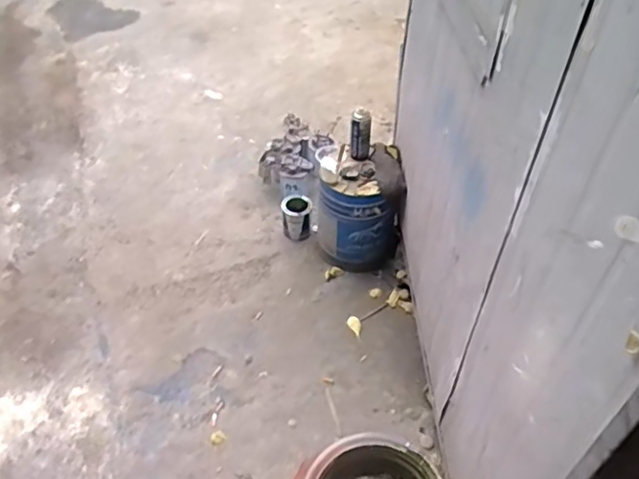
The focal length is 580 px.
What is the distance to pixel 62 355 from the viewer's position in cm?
181.5

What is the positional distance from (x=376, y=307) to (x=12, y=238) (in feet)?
4.29

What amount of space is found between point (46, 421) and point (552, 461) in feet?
4.56

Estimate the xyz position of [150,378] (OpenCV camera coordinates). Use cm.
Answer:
(-50.8, 42.0, 176.6)

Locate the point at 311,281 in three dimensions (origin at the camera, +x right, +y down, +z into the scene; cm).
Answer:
(-2.7, 14.7, 205.1)

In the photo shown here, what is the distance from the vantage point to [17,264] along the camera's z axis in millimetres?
2024

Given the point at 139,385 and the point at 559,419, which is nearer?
the point at 559,419

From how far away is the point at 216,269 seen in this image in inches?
82.51

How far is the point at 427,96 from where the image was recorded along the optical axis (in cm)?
154.5

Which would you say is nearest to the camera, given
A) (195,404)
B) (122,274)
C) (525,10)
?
(525,10)

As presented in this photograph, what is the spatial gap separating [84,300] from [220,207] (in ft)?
2.00

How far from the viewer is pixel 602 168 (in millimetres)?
672

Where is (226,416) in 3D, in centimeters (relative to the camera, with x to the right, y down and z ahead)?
(-27.0, 51.4, 169.7)

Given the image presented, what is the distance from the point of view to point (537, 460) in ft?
2.87

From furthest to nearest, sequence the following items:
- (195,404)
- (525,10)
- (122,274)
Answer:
(122,274)
(195,404)
(525,10)

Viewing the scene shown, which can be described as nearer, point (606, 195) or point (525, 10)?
point (606, 195)

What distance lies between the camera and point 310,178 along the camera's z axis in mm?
2228

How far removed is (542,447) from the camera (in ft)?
2.82

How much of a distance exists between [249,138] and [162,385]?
1269 mm

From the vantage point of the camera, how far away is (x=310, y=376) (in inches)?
70.29

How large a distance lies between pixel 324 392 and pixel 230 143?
128.6 centimetres

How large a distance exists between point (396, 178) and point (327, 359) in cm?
61.0

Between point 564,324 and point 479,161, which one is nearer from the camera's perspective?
point 564,324
